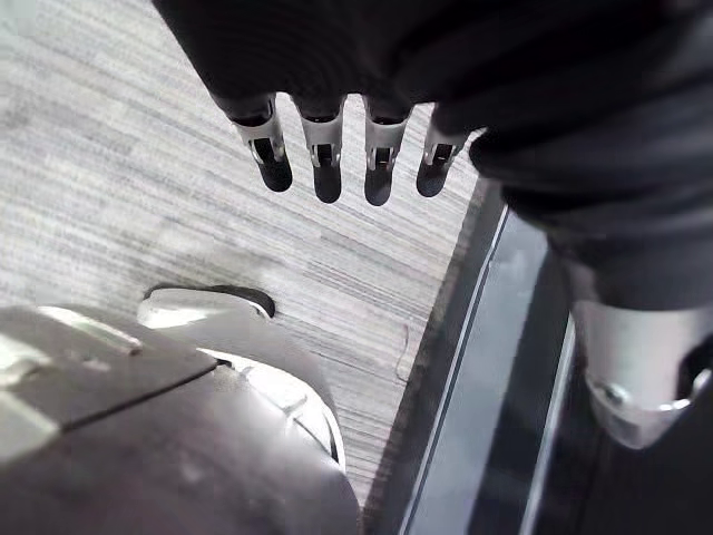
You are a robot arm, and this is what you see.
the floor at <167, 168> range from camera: 0.509 m
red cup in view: No
